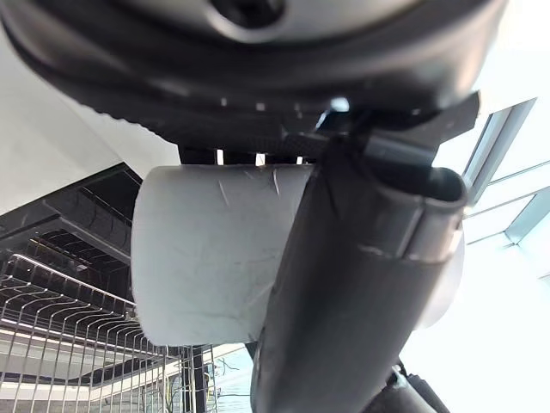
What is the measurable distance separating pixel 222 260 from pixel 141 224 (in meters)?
0.028

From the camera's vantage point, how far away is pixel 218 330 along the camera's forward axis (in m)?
0.085

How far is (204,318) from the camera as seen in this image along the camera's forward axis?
0.084m

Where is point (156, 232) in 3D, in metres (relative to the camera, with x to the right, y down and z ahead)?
(-0.041, 0.005, 0.083)

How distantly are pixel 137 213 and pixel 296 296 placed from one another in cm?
5.9

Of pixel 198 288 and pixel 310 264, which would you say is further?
pixel 198 288

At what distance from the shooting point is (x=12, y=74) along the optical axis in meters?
0.126

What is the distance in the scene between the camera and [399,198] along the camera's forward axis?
0.151 feet

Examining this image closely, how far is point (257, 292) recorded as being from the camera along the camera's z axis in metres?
0.083

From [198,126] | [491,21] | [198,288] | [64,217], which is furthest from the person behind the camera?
[64,217]

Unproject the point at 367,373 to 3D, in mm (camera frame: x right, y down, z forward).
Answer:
(19, 37, 62)

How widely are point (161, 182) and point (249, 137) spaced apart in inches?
1.55

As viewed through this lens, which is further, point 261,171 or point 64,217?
point 64,217

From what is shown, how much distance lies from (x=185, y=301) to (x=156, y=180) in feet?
0.135

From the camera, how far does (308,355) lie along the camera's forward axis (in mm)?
62

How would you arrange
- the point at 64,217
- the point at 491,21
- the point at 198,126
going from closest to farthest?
the point at 491,21, the point at 198,126, the point at 64,217

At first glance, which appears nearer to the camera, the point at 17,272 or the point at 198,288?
the point at 198,288

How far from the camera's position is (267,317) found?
0.245ft

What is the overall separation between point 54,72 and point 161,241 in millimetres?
50

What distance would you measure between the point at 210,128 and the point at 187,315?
58 mm

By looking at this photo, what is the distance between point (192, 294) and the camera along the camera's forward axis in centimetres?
8.3

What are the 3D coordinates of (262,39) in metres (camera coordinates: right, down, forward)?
(-0.004, -0.028, 0.042)

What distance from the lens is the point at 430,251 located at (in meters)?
0.050
